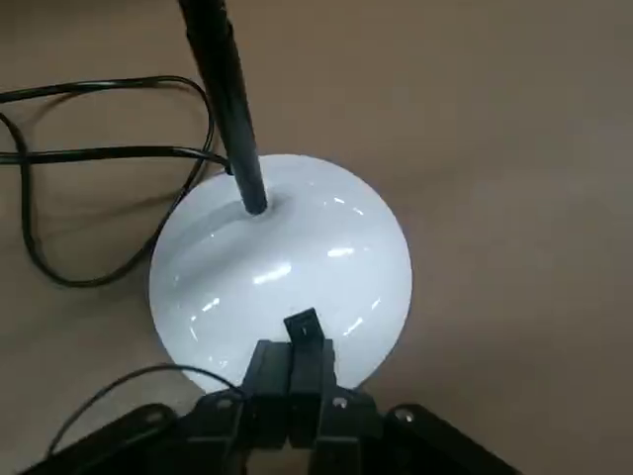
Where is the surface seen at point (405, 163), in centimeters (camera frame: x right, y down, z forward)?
(5.3, -4.8, 23.5)

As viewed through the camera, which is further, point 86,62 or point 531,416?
point 86,62

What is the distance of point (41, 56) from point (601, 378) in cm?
39.0

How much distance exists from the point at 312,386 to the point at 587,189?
220mm

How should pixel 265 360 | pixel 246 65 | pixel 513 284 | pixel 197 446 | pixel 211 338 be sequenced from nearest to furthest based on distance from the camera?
pixel 197 446
pixel 265 360
pixel 211 338
pixel 513 284
pixel 246 65

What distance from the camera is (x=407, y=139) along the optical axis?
241 millimetres

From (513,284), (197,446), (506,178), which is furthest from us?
(506,178)

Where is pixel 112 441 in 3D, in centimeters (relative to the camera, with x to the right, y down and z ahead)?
(-4.5, 4.3, 8.2)

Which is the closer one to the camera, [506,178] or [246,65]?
[506,178]

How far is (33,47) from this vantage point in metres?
0.255

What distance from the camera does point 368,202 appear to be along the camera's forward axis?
216mm

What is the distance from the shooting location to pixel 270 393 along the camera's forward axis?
107 mm

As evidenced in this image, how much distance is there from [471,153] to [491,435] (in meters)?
0.160

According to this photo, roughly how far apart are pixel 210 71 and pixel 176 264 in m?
0.125

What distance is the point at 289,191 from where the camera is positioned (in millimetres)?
205

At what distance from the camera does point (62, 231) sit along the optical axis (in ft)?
0.708

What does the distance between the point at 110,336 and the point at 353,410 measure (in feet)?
0.512

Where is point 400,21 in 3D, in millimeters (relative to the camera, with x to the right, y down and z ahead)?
(58, -157, 271)

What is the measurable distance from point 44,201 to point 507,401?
0.915 feet

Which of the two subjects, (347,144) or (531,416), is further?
(347,144)

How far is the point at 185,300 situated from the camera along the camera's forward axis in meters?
0.196

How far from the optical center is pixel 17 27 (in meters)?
0.260

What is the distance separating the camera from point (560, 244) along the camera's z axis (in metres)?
0.221
